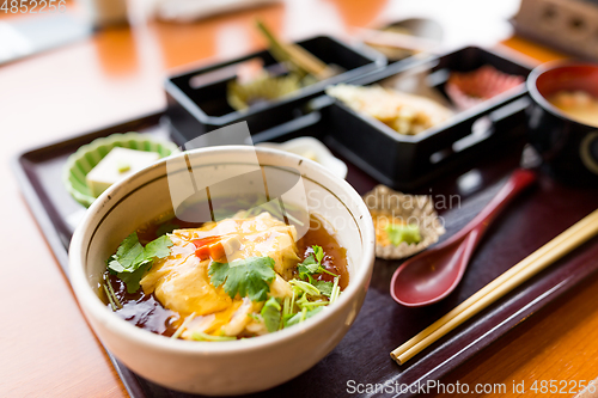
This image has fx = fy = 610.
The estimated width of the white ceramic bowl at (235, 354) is 0.13 metres.
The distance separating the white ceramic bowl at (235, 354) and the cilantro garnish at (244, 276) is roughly 0.05 metres.
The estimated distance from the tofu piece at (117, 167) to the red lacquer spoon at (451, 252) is 0.22 metres.
